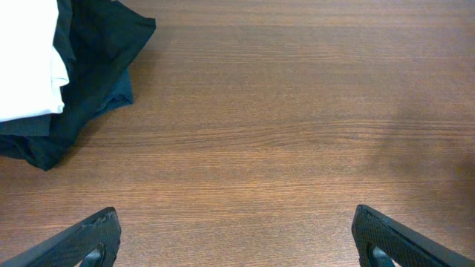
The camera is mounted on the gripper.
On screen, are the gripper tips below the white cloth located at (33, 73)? yes
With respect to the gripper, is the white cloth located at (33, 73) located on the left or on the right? left
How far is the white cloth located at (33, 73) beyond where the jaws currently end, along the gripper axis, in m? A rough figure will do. approx. 0.20 m
